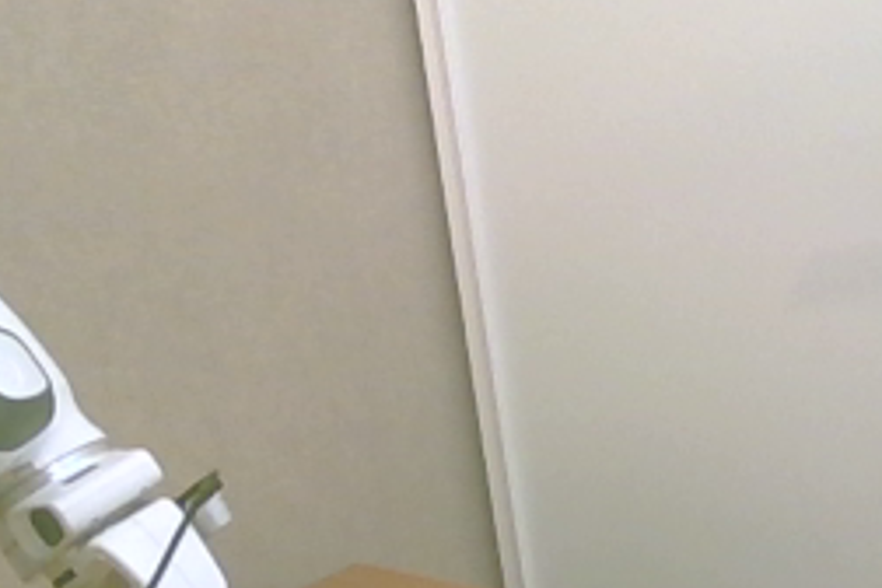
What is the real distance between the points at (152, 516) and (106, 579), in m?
0.065
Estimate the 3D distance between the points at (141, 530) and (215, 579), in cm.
4.8
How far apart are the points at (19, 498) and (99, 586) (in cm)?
7.0
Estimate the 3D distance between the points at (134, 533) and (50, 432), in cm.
9.3
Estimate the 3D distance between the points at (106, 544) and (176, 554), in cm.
3.7
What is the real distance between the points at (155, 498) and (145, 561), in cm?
4.1
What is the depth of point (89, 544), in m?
0.759
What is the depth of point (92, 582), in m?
0.823
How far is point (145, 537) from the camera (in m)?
0.757
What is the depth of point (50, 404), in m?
0.776
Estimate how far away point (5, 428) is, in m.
0.728
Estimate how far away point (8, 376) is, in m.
0.745
